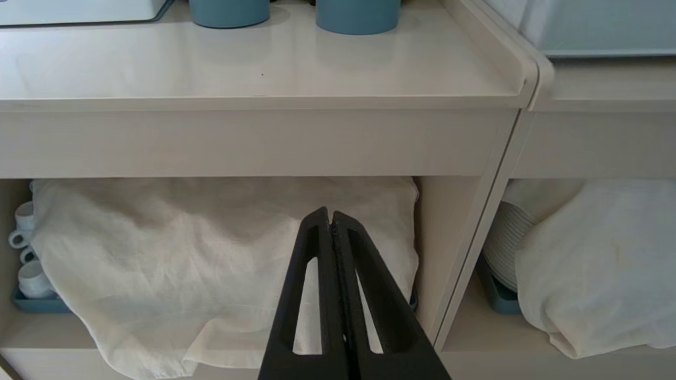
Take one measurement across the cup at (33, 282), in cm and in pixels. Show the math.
Actual size ≈ 7.5 cm
Edges: (24, 264), (41, 298)
Apparent size = √((41 − 24)² + (298 − 264)²) = 38 px
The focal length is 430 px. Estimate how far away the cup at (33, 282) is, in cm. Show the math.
Distance from the camera = focal length × actual size / apparent size = 430 × 7.5 / 38 = 84.9 cm
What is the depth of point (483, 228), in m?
0.587
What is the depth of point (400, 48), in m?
0.551
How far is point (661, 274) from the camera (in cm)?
73.6
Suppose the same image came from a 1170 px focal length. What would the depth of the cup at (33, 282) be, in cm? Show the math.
Distance from the camera = focal length × actual size / apparent size = 1170 × 7.5 / 38 = 230.9 cm
